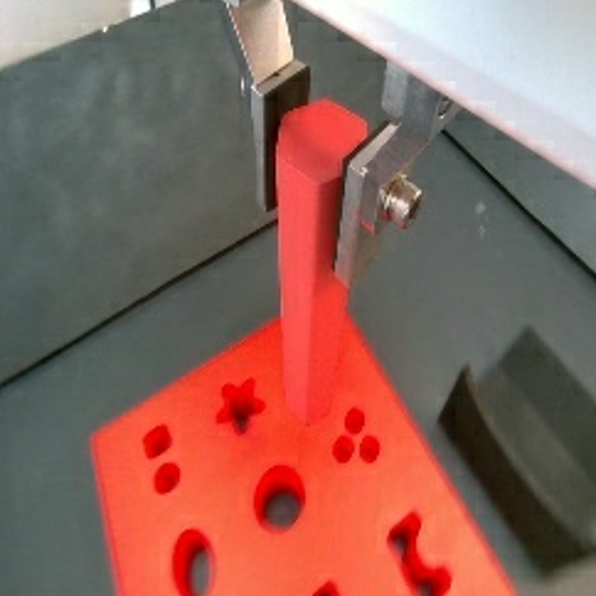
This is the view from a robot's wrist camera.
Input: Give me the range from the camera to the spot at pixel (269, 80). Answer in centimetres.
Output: 13.0
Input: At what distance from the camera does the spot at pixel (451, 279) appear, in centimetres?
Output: 43.4
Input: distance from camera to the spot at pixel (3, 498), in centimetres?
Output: 33.5
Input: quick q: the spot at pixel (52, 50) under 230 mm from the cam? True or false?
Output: false
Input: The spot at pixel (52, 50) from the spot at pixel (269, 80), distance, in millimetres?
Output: 359
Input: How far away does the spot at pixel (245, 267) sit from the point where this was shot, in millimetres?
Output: 451
